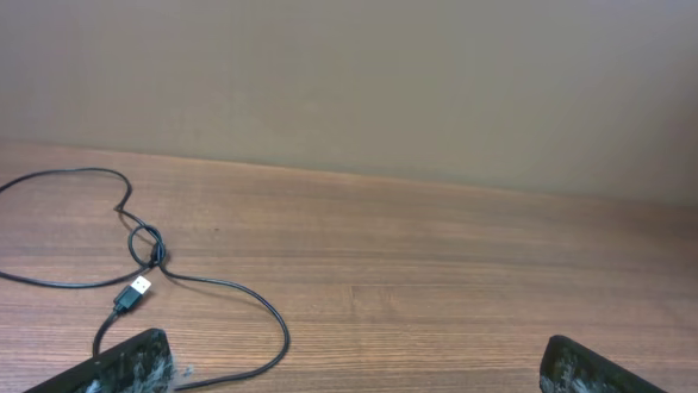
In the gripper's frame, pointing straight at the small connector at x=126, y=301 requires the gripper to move down.
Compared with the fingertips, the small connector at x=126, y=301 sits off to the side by 19.1 cm to the left.
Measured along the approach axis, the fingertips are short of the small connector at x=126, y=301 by 17.8 cm.
